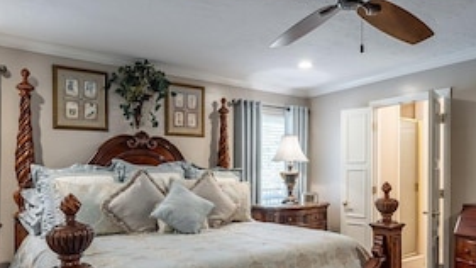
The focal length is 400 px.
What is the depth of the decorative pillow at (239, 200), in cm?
361.9
